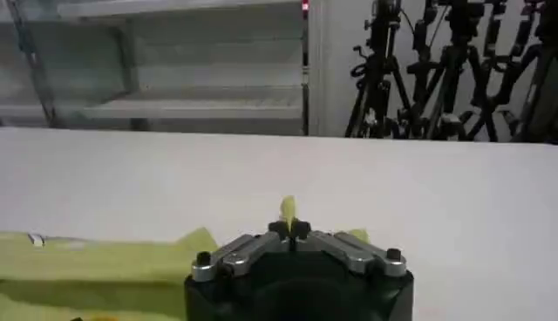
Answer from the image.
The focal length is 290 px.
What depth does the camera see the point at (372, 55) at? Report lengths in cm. Maybe 101.0 centimeters.
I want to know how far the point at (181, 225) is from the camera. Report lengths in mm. That's 307 millimeters.
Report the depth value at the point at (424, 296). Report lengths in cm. The camera is 21.3 centimeters from the point at (424, 296).
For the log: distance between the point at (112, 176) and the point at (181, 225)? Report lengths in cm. Just about 19.2 centimeters.
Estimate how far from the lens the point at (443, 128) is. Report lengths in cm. 106.6 centimeters.
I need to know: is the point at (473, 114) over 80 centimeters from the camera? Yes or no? Yes.
